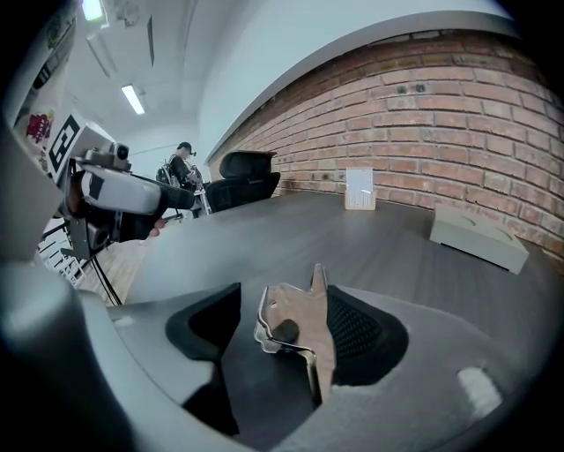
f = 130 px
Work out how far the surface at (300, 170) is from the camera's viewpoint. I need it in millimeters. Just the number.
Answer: 811
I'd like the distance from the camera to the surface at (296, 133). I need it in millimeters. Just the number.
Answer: 731
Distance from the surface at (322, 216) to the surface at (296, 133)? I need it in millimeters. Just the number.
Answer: 628
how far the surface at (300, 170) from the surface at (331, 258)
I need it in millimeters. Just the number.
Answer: 711
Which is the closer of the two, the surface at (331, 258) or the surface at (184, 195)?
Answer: surface at (184, 195)
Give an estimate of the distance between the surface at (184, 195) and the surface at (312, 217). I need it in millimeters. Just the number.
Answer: 328
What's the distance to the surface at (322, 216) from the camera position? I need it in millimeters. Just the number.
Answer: 394
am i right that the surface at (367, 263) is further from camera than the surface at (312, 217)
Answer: no
